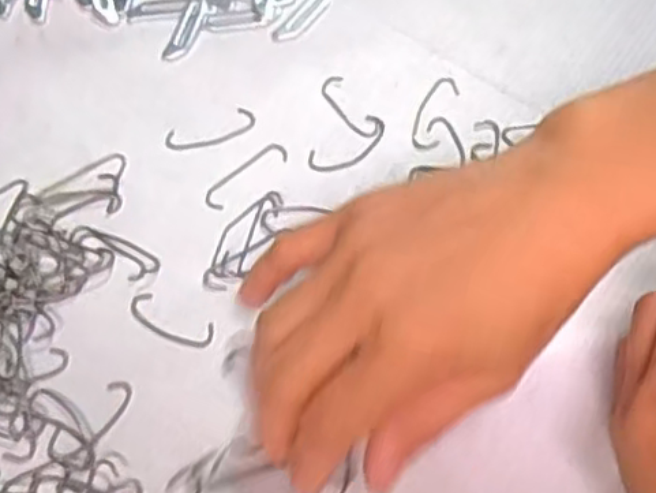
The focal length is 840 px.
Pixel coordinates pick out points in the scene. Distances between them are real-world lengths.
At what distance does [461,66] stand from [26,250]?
0.208m

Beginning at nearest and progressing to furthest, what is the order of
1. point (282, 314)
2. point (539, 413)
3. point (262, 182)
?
1. point (282, 314)
2. point (539, 413)
3. point (262, 182)

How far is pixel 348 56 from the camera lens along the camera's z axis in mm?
388

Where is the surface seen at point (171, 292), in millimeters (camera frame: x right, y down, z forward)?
(-63, 19, 337)

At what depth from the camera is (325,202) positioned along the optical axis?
0.356m

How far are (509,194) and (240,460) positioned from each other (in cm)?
14.0

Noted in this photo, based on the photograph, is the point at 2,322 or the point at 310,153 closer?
the point at 2,322

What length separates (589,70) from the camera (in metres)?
0.389

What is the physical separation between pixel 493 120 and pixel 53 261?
198 mm

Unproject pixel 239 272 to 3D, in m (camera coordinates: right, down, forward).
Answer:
(-0.036, 0.011, 0.342)

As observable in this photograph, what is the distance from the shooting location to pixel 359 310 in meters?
0.257

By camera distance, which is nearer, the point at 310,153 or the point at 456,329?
the point at 456,329

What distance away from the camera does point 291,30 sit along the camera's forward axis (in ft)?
1.294

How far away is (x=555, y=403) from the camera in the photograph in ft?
1.044

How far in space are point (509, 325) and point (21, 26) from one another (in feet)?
0.893

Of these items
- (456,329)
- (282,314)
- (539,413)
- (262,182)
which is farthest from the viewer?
(262,182)

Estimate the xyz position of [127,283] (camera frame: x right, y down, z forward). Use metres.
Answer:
(-0.081, 0.015, 0.338)

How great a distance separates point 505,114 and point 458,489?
16.8cm

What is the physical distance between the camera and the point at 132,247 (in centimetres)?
34.5

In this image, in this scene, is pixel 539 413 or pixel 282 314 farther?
pixel 539 413

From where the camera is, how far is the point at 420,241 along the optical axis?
0.255 metres

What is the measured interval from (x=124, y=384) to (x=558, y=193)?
0.177 meters

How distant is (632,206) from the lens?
0.819 feet
